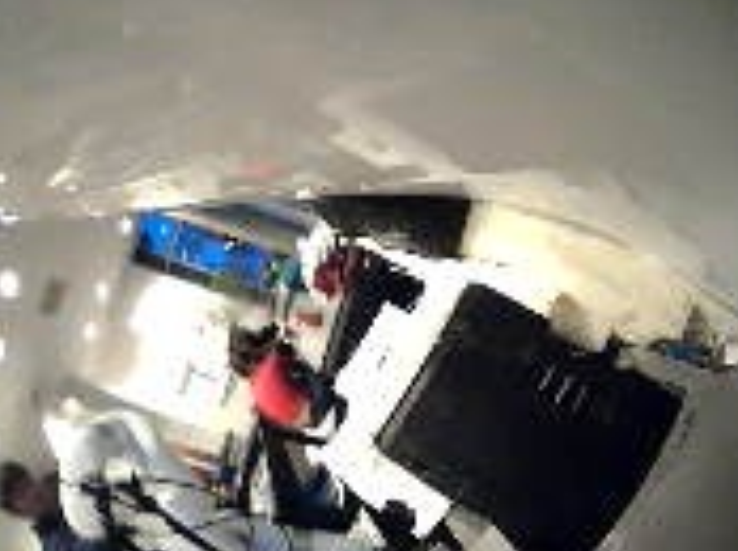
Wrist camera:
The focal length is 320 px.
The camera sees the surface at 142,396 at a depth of 4.78 metres.
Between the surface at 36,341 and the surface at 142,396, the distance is 2.29 metres.
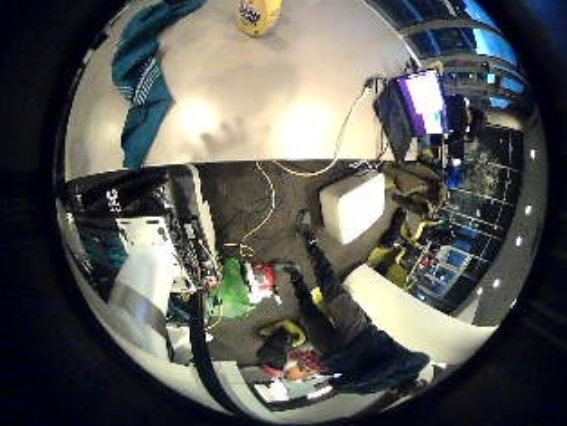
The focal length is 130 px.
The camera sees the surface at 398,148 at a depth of 0.44 metres.
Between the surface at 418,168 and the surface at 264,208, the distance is 1.59 metres.
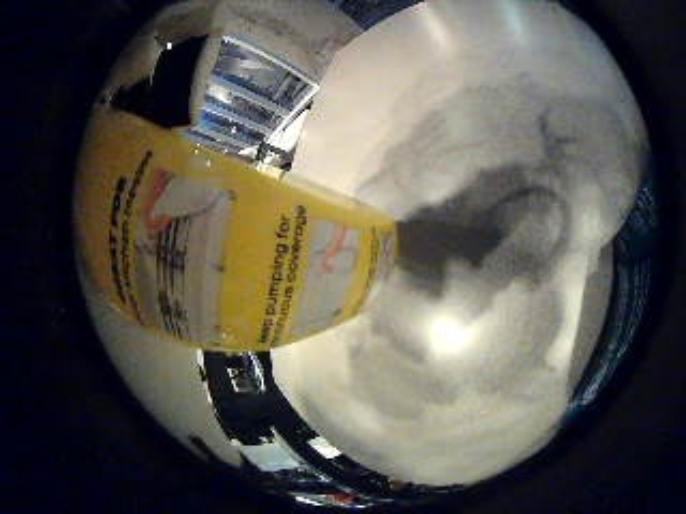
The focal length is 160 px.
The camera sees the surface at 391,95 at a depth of 0.16 metres.
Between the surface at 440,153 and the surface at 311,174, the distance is 0.19 metres.
